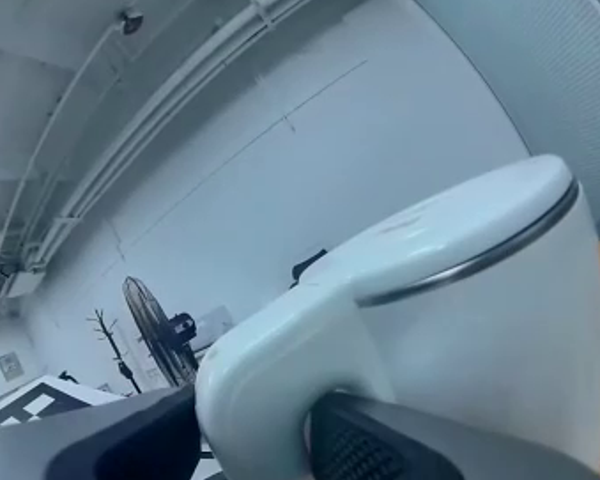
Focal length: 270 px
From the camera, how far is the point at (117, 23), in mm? About 1200 millimeters
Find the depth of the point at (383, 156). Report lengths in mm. About 2003 millimeters
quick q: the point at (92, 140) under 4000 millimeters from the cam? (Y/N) Y
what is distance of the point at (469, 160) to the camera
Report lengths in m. About 1.796 meters
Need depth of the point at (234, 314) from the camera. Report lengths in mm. About 2437 millimeters
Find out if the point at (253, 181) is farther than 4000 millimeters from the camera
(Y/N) N
